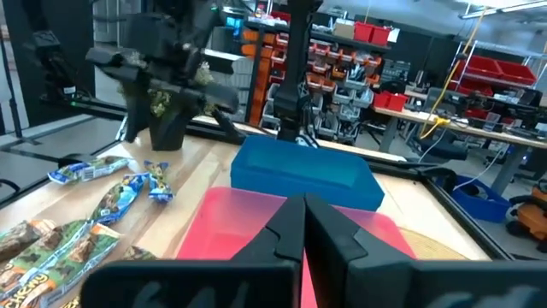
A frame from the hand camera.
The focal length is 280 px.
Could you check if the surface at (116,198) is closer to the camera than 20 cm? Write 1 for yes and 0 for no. 0
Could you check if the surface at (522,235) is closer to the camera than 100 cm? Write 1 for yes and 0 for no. 0
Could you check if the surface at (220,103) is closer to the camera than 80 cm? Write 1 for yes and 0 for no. 1
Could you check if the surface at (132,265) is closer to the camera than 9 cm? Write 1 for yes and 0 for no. 1
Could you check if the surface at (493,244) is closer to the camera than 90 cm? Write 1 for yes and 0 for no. 1
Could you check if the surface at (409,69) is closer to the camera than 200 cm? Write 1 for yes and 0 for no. 0
